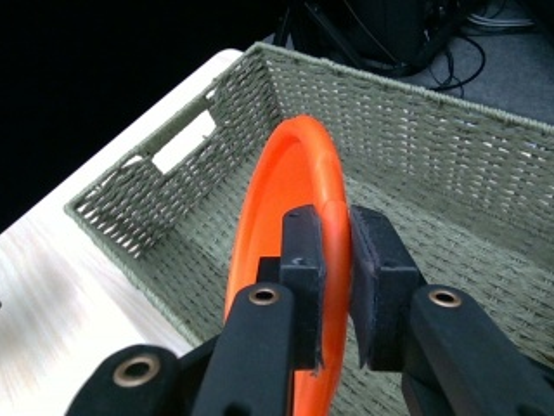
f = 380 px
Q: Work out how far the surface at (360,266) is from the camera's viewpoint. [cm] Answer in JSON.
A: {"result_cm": 8.3}
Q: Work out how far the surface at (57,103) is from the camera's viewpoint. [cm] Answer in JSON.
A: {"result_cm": 101.7}
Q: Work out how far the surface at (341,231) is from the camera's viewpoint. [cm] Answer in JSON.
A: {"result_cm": 9.3}
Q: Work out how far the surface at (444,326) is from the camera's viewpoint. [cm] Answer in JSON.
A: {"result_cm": 5.9}
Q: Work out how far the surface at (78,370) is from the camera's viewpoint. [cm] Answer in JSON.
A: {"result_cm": 38.6}
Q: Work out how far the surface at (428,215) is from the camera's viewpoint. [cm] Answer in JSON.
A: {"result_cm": 36.4}
